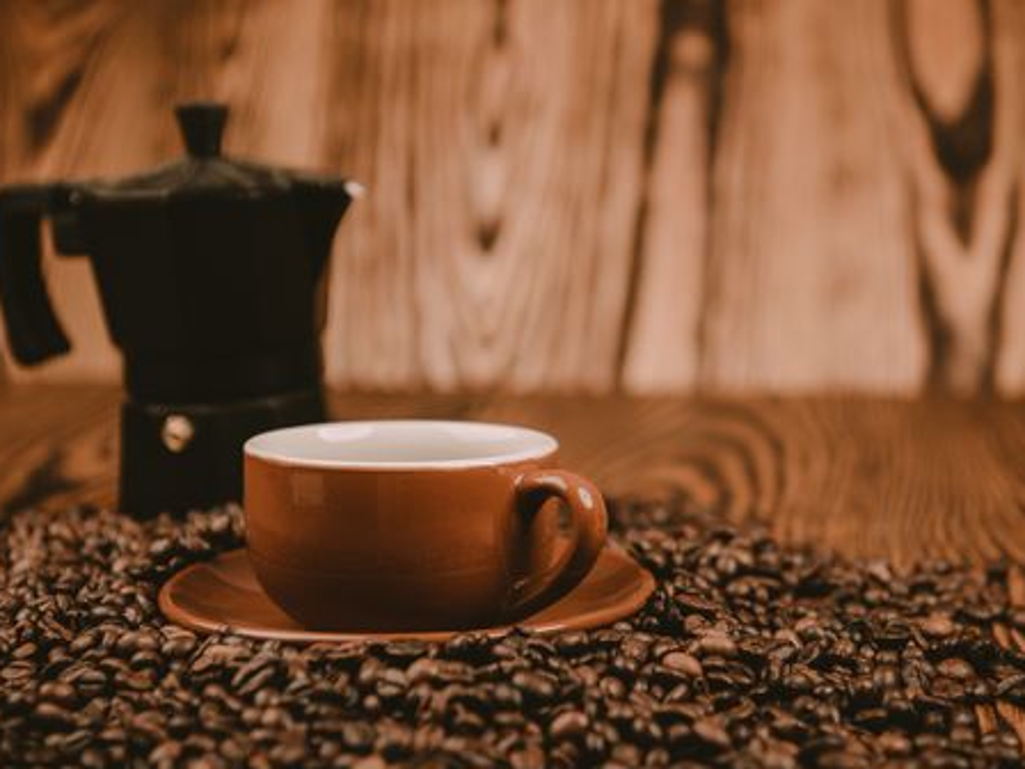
From this vantage point, how far off is the brown coffee cup at (x=417, y=522)? (in cm)
approximately 57.1 cm
Report the depth value at the coffee cup handle at (x=579, y=529). (in cm)
approximately 57.7 cm
How far off is the black moka pot at (x=186, y=305) from whoever took this picture? (in cm)
approximately 74.5 cm
